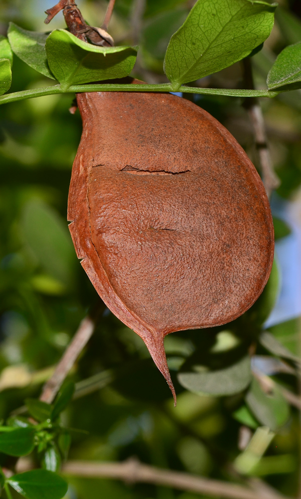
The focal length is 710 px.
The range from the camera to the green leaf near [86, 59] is 6.0 in.
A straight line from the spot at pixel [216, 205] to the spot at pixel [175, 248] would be 0.5 in long.
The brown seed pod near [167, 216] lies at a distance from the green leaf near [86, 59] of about 1.5 in.
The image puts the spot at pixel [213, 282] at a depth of 6.3 in.
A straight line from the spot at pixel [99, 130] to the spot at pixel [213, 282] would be 1.7 in long.
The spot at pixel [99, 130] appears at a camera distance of 6.4 in.
